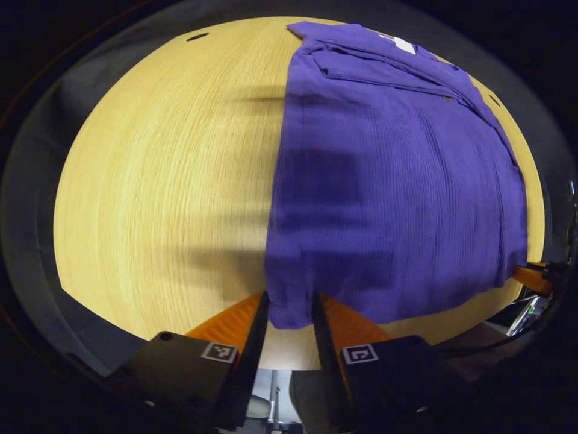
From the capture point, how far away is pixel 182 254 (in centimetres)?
14.3

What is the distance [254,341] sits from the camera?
79mm

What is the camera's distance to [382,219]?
0.459 feet

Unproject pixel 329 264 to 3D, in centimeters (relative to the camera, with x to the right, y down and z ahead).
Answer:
(3.0, 4.0, 13.7)

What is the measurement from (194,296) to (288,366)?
0.119 m

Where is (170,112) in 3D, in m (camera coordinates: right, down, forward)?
(-0.130, -0.131, 0.151)

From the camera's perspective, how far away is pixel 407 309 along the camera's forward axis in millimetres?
130

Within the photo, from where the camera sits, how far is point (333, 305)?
0.116m

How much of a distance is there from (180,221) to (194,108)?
0.133 meters

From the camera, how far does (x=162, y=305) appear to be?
137 mm

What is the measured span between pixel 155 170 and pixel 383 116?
0.756ft

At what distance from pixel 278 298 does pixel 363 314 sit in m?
0.072

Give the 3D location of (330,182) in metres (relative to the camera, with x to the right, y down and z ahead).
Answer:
(0.032, -0.030, 0.145)

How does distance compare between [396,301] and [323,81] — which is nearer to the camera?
[396,301]

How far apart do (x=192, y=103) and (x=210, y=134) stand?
6.0 centimetres

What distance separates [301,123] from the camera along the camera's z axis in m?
0.153

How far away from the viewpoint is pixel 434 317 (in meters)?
0.130

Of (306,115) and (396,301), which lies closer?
(396,301)

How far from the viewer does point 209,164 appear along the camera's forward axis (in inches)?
5.87

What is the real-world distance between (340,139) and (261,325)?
0.168 meters
